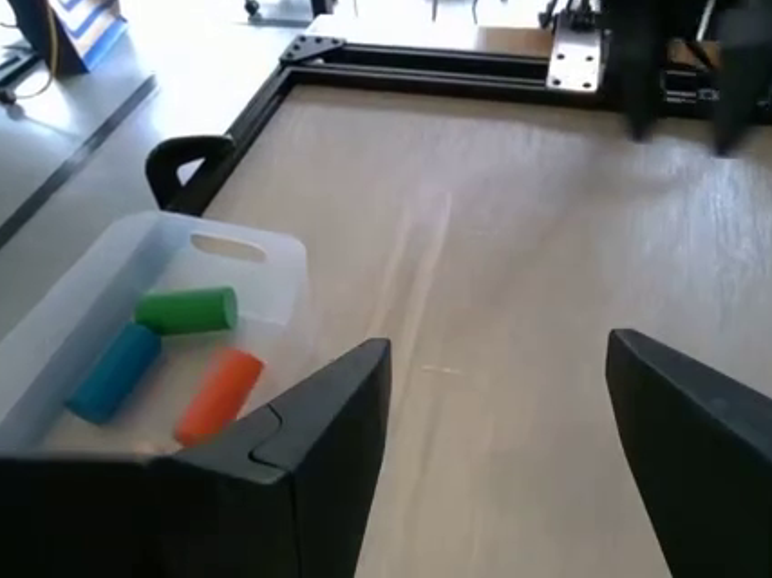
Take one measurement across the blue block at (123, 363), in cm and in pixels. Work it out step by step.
True size ≈ 6.4 cm
Endpoints: (83, 418), (149, 330)
Size in the image = √((149 − 83)² + (418 − 330)²) = 110 px
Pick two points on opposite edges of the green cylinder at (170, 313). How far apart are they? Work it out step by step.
True size ≈ 6.5 cm
Endpoints: (134, 318), (235, 307)
Size in the image = √((235 − 134)² + (318 − 307)²) = 102 px
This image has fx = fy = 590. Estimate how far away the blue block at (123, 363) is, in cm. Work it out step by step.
Depth = focal length × true size ÷ size in the image = 590 × 6.4 ÷ 110 = 34.3 cm
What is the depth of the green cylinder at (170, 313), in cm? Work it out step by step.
Depth = focal length × true size ÷ size in the image = 590 × 6.5 ÷ 102 = 37.6 cm
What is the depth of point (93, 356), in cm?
37.1
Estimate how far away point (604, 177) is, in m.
0.518
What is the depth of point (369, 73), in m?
0.632
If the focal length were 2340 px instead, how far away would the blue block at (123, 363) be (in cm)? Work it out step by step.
Depth = focal length × true size ÷ size in the image = 2340 × 6.4 ÷ 110 = 136.1 cm
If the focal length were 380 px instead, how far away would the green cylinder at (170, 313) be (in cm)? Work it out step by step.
Depth = focal length × true size ÷ size in the image = 380 × 6.5 ÷ 102 = 24.2 cm
